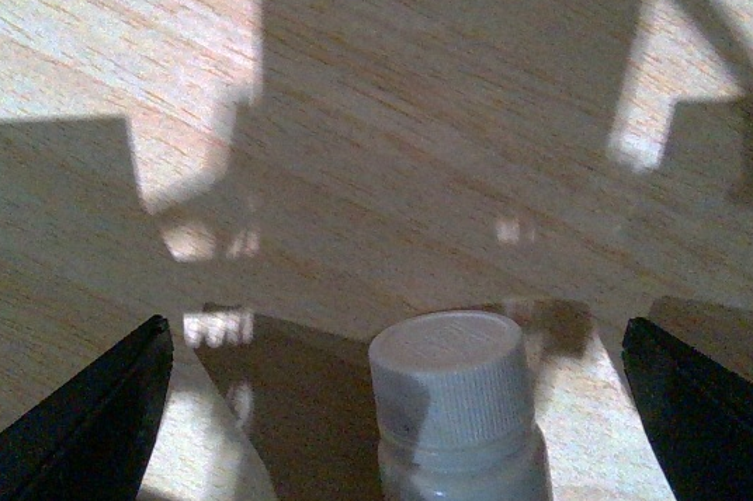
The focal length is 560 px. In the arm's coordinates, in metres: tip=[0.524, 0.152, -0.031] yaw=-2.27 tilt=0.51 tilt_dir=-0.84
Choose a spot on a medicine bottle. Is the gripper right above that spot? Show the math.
Medicine bottle: at (450, 381)
Spot straight below the gripper: (392, 335)
Error right in the image ≈ 0.008 m
Error up in the image ≈ -0.005 m
Image right, in the arm's axes = (cos(yaw), sin(yaw)) = (cos(-2.27), sin(-2.27)) = (-0.644, -0.765)
Image up, in the arm's axes = (-sin(yaw), cos(yaw)) = (0.765, -0.644)
Move = error right · image right + error up · image up = 0.008 · (-0.644, -0.765) + (-0.005) · (0.765, -0.644) = (-0.009, -0.003) m
Target = tip + move = (0.524, 0.152) + (-0.009, -0.003) = (0.515, 0.149) m
Length of the move = √((-0.009)² + (-0.003)²) = 0.009 m
Lined up (within 0.02 m)? 0.009 < 0.02, so yes
